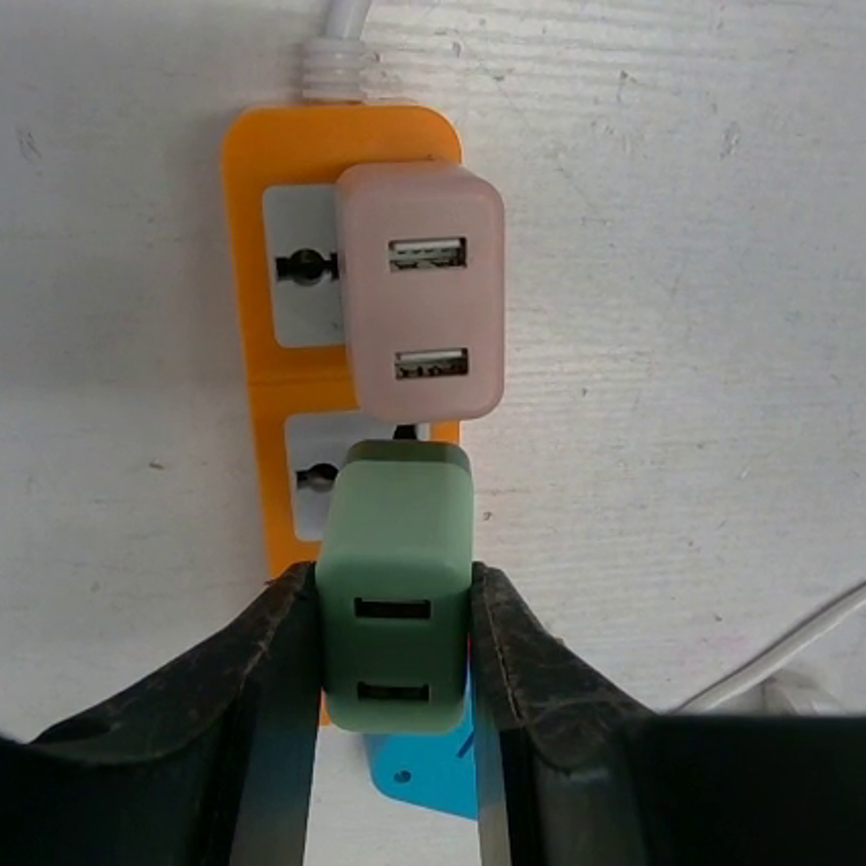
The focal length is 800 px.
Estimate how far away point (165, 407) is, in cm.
20.8
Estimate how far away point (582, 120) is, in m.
0.193
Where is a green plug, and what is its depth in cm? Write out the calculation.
Pixel: (399, 527)
Edges: (318, 587), (468, 587)
Size in the image = 468 − 318 = 150 px
Real size ≈ 2.5 cm
Distance from the camera = focal length × real size ÷ size in the image = 800 × 2.5 ÷ 150 = 13.3 cm
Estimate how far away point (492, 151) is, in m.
0.193
